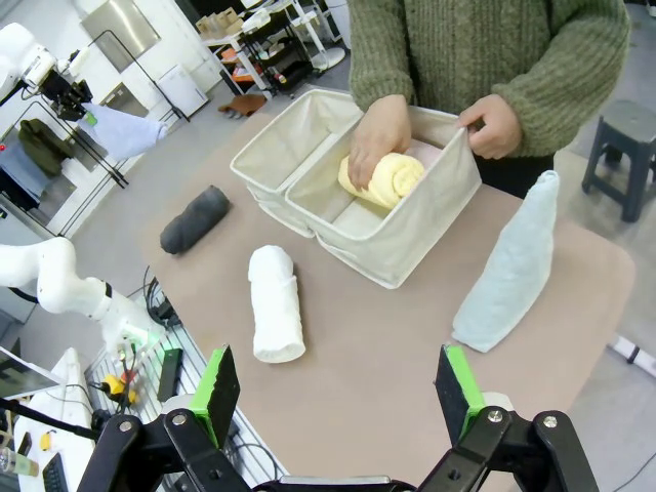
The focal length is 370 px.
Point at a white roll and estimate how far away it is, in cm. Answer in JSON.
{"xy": [274, 289], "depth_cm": 62.8}
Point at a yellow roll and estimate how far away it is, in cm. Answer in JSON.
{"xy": [397, 173], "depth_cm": 58.2}
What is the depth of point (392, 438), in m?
0.48
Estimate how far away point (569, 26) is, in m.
0.39
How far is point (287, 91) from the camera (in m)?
3.04
